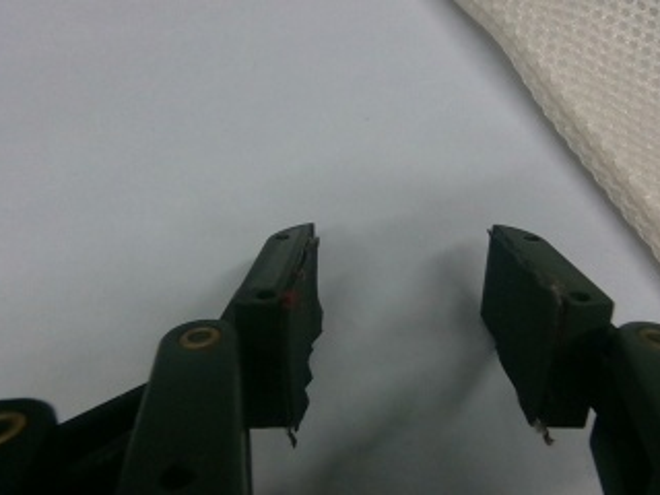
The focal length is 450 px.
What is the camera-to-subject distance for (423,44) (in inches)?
5.80

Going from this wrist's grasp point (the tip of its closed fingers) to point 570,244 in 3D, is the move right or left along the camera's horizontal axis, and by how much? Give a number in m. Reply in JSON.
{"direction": "right", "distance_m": 0.046}

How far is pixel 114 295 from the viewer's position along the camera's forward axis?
0.386ft

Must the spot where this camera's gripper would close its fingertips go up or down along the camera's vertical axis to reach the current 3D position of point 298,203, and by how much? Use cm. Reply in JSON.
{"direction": "up", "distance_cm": 2.0}

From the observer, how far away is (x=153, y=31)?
6.24 inches

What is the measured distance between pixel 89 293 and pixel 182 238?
2.7cm

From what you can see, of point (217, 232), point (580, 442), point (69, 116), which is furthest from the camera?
point (69, 116)

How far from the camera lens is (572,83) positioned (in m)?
0.125

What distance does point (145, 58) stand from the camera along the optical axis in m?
0.153

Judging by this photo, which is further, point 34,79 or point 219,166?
point 34,79

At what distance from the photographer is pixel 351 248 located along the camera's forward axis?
118mm

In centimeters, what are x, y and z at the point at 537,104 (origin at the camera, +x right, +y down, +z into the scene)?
(6.4, -4.4, 13.4)

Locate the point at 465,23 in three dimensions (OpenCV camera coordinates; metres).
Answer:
(0.046, -0.077, 0.150)

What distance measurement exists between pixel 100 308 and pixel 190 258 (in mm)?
25

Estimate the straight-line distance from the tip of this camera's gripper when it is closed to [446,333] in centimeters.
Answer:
1.8

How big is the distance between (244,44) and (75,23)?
6.2 centimetres

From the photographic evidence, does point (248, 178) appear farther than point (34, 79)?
No

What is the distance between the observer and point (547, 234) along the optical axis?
115mm

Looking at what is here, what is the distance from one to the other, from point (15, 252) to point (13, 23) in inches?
3.70

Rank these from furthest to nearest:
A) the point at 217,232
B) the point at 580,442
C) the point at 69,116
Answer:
the point at 69,116 → the point at 217,232 → the point at 580,442

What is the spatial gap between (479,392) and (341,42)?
0.387 ft

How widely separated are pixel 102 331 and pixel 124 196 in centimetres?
3.9

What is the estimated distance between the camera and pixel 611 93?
0.125m

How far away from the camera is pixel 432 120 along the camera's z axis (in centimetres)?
13.4

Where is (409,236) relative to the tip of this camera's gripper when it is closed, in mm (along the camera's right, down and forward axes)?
(4, -11, 6)

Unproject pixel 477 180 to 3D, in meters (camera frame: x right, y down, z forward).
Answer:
(0.042, -0.019, 0.124)

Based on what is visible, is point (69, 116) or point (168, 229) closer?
point (168, 229)
